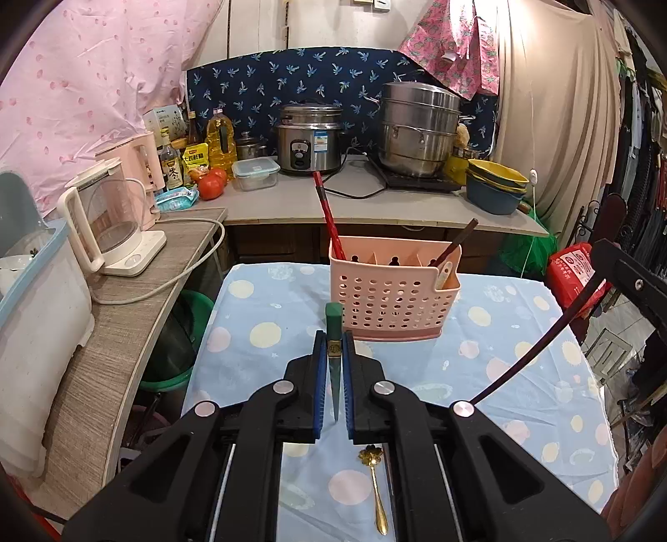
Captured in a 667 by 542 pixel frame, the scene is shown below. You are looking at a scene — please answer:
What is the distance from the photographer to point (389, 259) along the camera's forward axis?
0.376 metres

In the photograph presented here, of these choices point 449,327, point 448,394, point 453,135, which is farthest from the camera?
point 453,135

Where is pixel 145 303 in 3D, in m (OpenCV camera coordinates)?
(-0.321, 0.056, 0.348)

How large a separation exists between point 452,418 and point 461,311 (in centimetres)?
43.6

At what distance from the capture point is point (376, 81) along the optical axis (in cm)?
88.3

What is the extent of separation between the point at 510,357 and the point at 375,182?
717 millimetres

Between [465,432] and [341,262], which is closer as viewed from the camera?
[465,432]

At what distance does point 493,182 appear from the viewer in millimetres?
677

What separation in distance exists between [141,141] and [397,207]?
0.719 metres

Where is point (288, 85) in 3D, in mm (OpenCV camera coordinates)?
(-199, -800, 886)

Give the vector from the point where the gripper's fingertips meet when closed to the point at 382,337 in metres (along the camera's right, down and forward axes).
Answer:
(0.076, 0.071, 0.261)

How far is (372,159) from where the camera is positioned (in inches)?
38.36

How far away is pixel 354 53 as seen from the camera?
794 millimetres

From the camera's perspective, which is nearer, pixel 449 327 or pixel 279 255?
pixel 449 327

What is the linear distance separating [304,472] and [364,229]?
64.6 centimetres

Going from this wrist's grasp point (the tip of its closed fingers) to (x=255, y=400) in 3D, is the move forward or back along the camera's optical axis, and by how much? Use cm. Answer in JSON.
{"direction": "back", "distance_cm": 5.8}

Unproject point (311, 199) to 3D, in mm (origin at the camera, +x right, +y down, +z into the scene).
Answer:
(-67, -211, 739)

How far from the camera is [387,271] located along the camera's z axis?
31.1 centimetres

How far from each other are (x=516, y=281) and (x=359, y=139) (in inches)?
36.59

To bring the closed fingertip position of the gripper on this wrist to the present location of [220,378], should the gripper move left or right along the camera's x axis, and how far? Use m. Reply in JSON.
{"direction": "left", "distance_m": 0.167}

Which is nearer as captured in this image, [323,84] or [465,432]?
[465,432]

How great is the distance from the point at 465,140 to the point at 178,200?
1061 mm

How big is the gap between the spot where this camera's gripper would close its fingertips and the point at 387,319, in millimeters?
252

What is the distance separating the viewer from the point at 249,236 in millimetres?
798

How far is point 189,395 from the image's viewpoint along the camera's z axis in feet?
1.010

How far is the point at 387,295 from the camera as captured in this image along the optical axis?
336mm

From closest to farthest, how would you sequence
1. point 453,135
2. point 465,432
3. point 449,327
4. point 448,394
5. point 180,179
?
point 465,432 < point 448,394 < point 449,327 < point 453,135 < point 180,179
